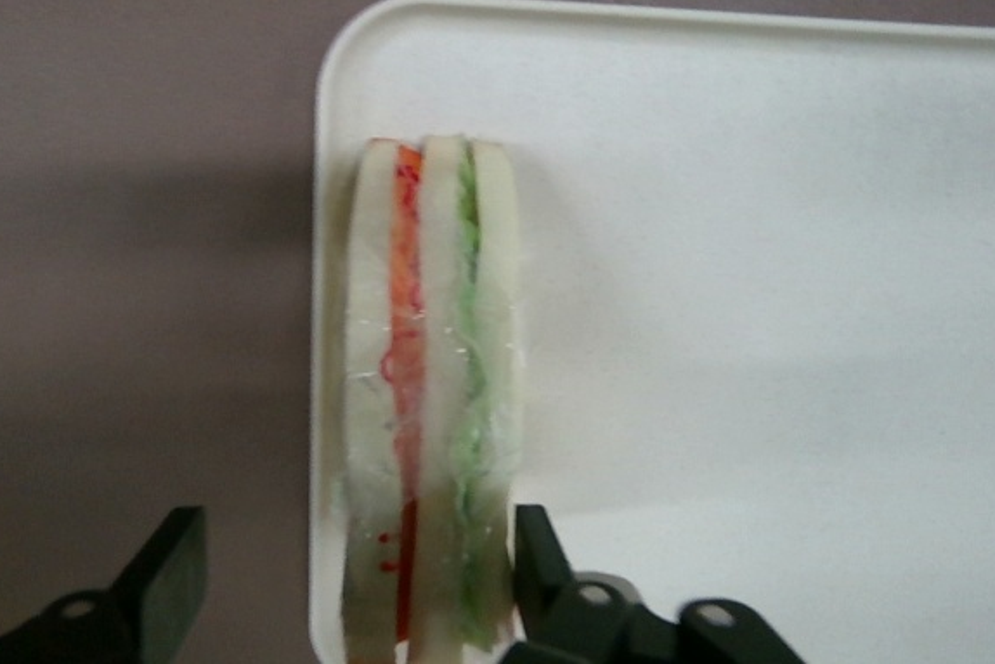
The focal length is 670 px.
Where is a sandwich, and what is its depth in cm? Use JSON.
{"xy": [432, 387], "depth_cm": 14.8}
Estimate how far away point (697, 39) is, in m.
0.22
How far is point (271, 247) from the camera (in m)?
0.24
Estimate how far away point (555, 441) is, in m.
0.25
